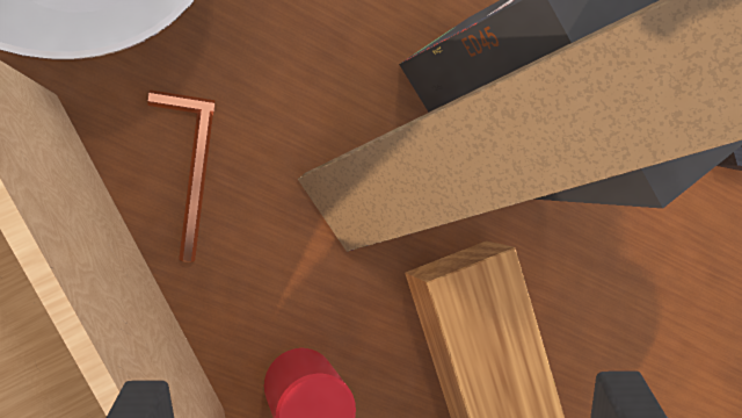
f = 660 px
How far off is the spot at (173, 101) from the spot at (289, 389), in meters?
0.132
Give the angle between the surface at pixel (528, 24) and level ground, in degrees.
90
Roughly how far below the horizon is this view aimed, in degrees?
74
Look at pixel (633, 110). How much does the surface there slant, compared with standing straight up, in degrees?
27
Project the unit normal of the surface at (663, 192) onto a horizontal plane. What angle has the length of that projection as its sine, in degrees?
0
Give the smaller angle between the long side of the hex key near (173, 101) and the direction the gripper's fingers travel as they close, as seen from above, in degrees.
81
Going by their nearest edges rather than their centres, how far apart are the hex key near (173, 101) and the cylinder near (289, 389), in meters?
0.060
